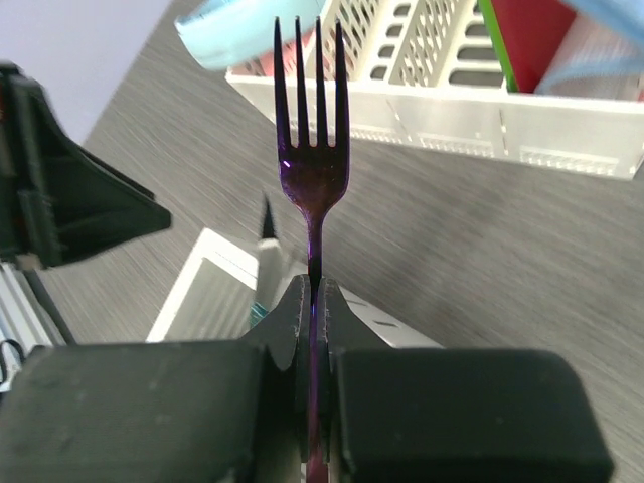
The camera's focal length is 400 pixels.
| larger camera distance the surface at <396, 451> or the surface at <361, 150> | surface at <361, 150> |
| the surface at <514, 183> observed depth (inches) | 12.0 |
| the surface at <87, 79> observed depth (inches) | 23.4 |
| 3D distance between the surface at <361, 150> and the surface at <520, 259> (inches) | 6.8 |
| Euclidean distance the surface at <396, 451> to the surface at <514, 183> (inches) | 12.3 |
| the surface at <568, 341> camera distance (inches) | 10.4 |
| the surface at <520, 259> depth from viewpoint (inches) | 11.4 |
